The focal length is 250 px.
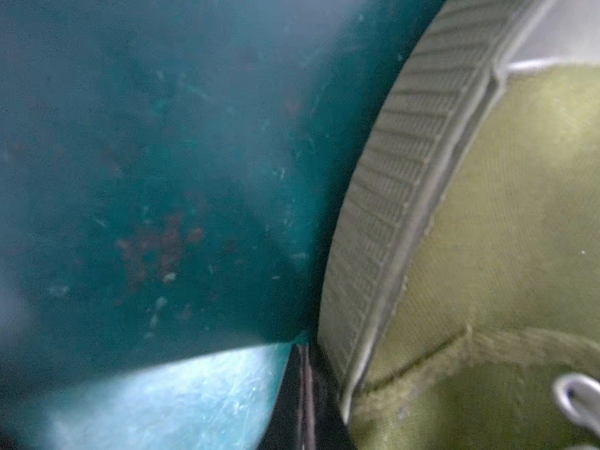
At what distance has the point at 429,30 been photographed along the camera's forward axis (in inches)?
2.62

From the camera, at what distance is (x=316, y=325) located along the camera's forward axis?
0.10 metres

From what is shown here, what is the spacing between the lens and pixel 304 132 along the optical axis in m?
0.07

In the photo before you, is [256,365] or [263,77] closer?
[263,77]

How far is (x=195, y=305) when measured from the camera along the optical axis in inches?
2.84

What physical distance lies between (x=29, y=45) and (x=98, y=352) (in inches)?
2.42

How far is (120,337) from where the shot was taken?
6.5 cm

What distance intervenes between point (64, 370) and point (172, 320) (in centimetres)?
2.4

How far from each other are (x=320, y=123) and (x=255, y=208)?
2.7 centimetres

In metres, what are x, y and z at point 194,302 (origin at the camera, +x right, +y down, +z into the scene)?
(-0.029, 0.020, 0.072)

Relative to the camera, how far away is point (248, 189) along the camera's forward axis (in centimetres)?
6.5

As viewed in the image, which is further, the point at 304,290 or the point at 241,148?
the point at 304,290

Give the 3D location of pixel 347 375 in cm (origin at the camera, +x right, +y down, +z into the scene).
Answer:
(1.4, 4.1, 7.4)

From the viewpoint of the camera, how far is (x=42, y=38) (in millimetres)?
39

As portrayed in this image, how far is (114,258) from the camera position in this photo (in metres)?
0.06

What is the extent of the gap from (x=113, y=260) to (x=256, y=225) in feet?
0.11

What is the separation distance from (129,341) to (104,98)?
55 millimetres

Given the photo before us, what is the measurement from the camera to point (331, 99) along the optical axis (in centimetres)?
6.5

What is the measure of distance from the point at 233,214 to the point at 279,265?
0.077 feet

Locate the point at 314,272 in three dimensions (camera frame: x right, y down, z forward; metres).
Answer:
(0.005, 0.016, 0.091)

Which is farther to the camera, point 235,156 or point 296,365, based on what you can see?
point 296,365
